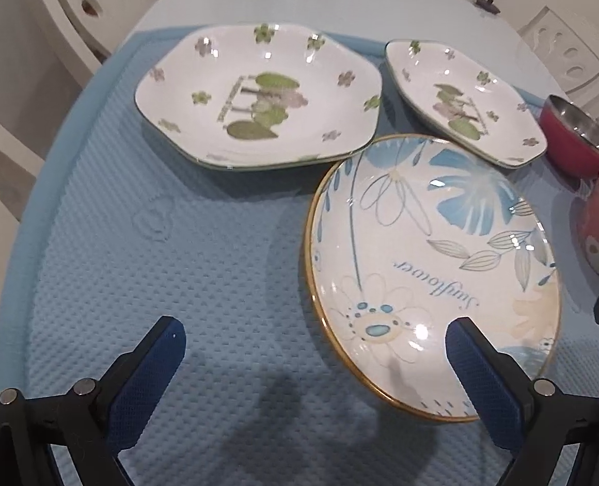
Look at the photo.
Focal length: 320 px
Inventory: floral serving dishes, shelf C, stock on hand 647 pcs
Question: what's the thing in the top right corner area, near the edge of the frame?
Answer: red bowl with a steel interior

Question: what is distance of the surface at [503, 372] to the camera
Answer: 0.070 meters

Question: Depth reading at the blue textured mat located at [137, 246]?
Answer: 0.179 meters

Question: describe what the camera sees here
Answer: A gripper's two fingers reach over a blue textured table covering that holds three floral-patterned dishes, with red items at the right edge and pale chairs around.

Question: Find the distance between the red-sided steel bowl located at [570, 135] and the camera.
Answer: 0.227 meters

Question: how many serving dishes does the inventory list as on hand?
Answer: 647 pcs

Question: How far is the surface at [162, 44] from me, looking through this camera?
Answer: 0.260 meters

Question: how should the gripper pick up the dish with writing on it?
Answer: Grip it gently by the rim and keep it level, since it looks like glazed ceramic that could chip.

